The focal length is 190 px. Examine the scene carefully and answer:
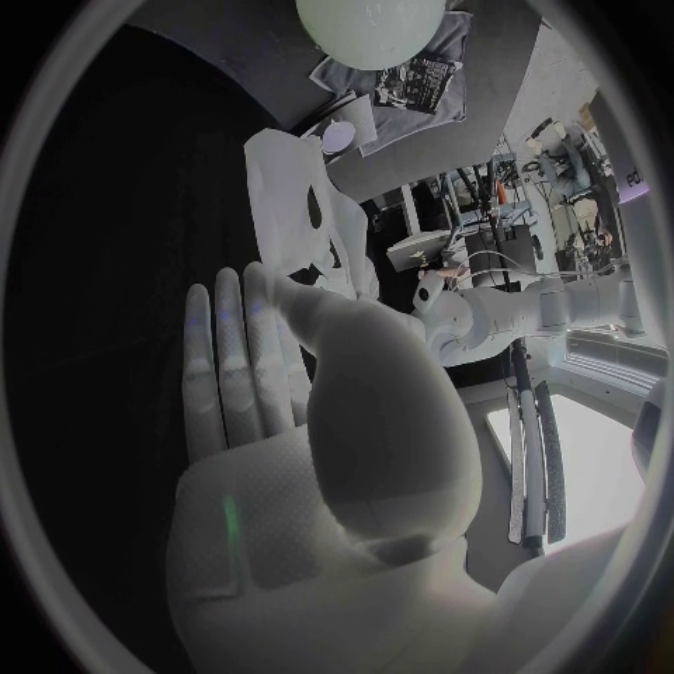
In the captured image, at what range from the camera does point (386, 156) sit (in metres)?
0.469

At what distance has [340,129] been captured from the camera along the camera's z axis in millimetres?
333

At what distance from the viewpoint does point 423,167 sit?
0.515m

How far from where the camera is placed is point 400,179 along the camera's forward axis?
57.6 cm

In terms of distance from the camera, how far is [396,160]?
0.489m

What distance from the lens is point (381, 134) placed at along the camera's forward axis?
1.231ft

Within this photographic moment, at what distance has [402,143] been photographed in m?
0.420

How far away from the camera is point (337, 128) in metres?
0.328

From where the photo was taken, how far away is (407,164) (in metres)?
0.508
